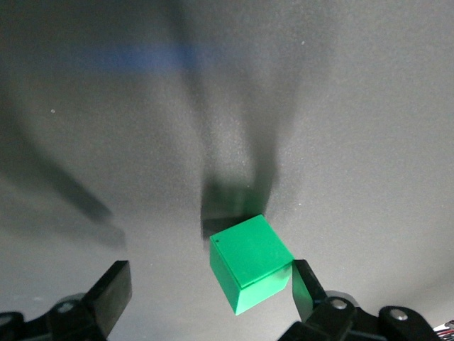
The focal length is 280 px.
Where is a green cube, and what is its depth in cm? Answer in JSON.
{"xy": [250, 261], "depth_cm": 14.4}
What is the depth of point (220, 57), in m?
0.091
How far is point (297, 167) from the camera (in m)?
0.137
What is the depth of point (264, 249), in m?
0.148
